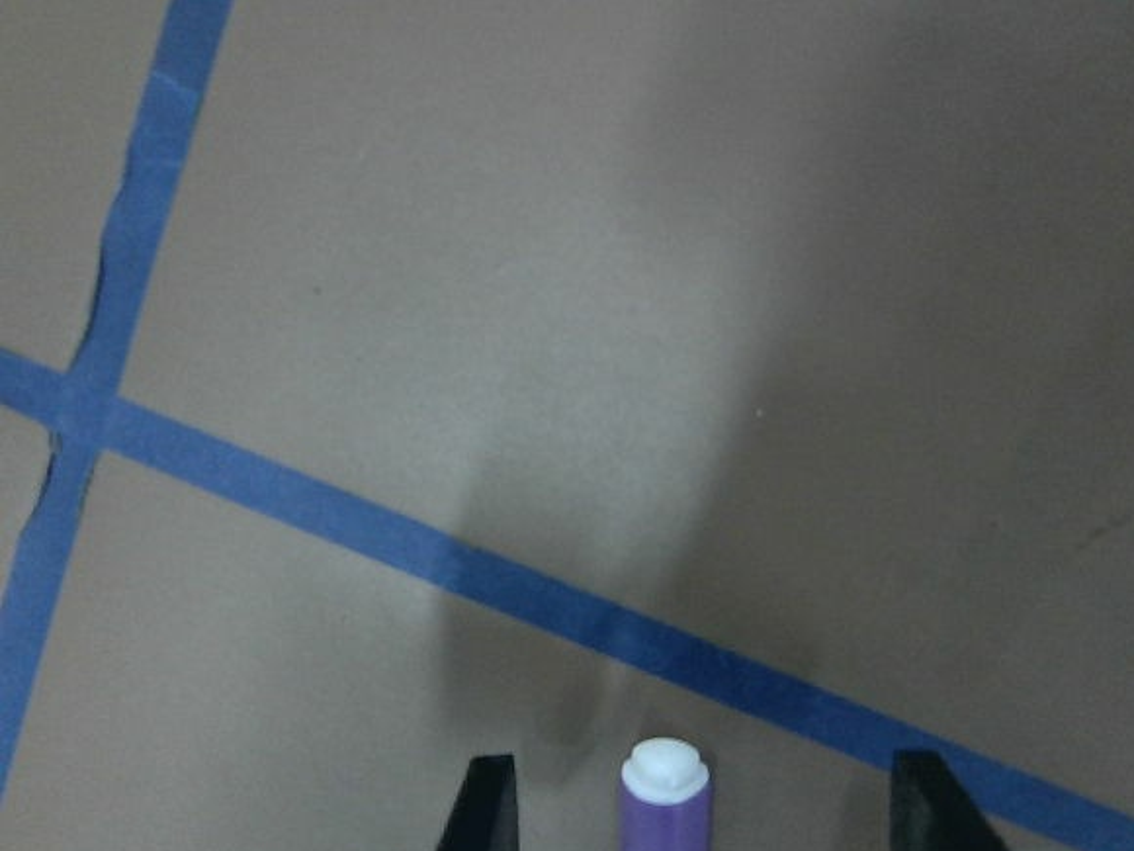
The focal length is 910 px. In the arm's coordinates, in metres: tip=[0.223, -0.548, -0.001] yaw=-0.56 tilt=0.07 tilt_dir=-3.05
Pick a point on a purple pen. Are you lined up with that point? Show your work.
Purple pen: pixel (667, 791)
Where the gripper would land: (701, 796)
Error right in the picture: about -0.005 m
Error up in the picture: about 0.003 m
Picture right, in the arm's axes = (cos(yaw), sin(yaw)) = (cos(-0.56), sin(-0.56)) = (0.847, -0.531)
Picture up, in the arm's axes = (-sin(yaw), cos(yaw)) = (0.531, 0.847)
Move = error right * picture right + error up * picture up = -0.005 * (0.847, -0.531) + 0.003 * (0.531, 0.847) = (-0.003, 0.005) m
New position = tip + move = (0.223, -0.548) + (-0.003, 0.005) = (0.220, -0.543) m
Length of the move = sqrt((-0.003)^2 + 0.005^2) = 0.006 m
Lined up (within 0.02 m)? 0.006 < 0.02, so yes
